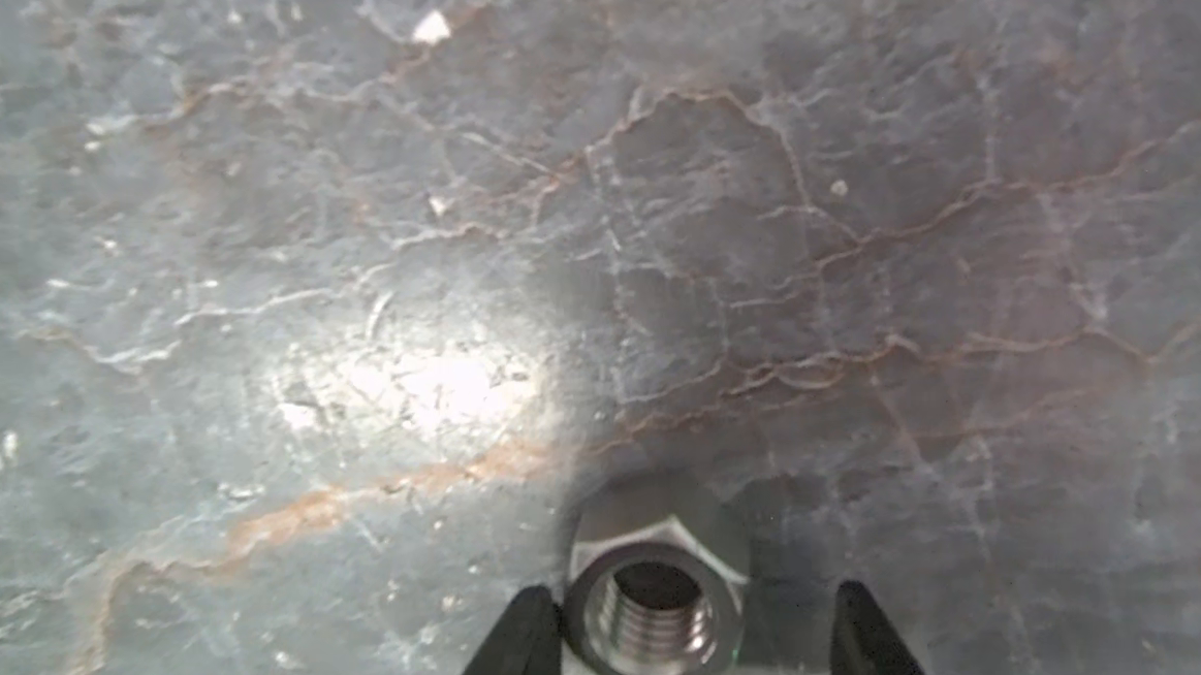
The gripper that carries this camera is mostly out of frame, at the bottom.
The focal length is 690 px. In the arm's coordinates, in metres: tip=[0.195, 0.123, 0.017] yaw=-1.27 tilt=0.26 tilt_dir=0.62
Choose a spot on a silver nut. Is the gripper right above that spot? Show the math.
Silver nut: pixel (653, 623)
Going straight down, the gripper lands at: (690, 621)
Gap right in the image: about -0.005 m
Gap up in the image: about -0.004 m
Image right, in the arm's axes = (cos(yaw), sin(yaw)) = (cos(-1.27), sin(-1.27)) = (0.296, -0.955)
Image up, in the arm's axes = (-sin(yaw), cos(yaw)) = (0.955, 0.296)
Move = gap right * image right + gap up * image up = -0.005 * (0.296, -0.955) + (-0.004) * (0.955, 0.296) = (-0.005, 0.004) m
New position = tip + move = (0.195, 0.123) + (-0.005, 0.004) = (0.190, 0.127) m
Length of the move = sqrt((-0.005)^2 + 0.004^2) = 0.006 m
Lined up (within 0.02 m)? 0.006 < 0.02, so yes
